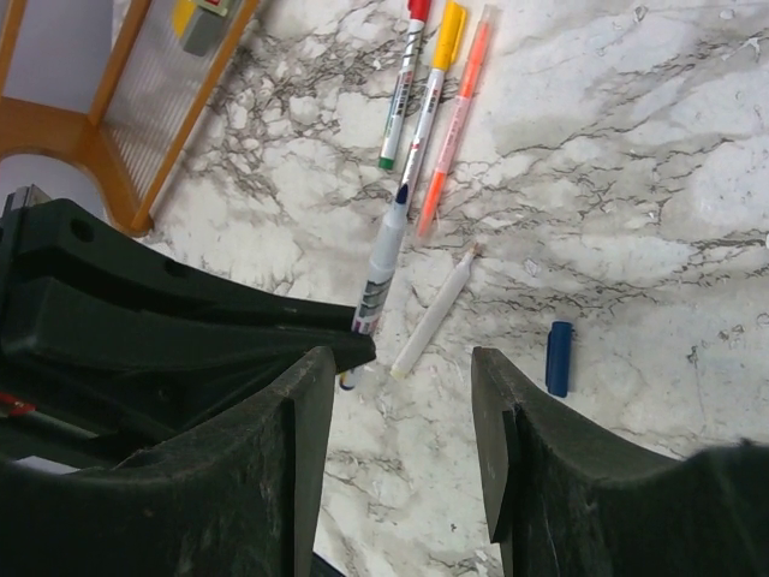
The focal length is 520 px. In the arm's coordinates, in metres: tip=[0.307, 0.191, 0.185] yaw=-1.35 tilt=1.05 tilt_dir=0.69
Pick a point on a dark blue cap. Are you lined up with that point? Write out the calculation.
Dark blue cap: pixel (559, 357)
Spot straight below the gripper: (607, 326)
Offset right in the picture ≈ -0.024 m
Offset up in the picture ≈ -0.018 m
Picture right, in the arm's axes = (cos(yaw), sin(yaw)) = (cos(-1.35), sin(-1.35)) = (0.219, -0.976)
Picture up, in the arm's axes = (-sin(yaw), cos(yaw)) = (0.976, 0.219)
Move = offset right × picture right + offset up × picture up = -0.024 × (0.219, -0.976) + (-0.018) × (0.976, 0.219) = (-0.023, 0.019) m
Goal = tip + move = (0.307, 0.191) + (-0.023, 0.019) = (0.284, 0.210) m
Length of the move = √((-0.023)² + 0.019²) = 0.030 m
Lined up (within 0.02 m)? 0.030 ≥ 0.02, so no
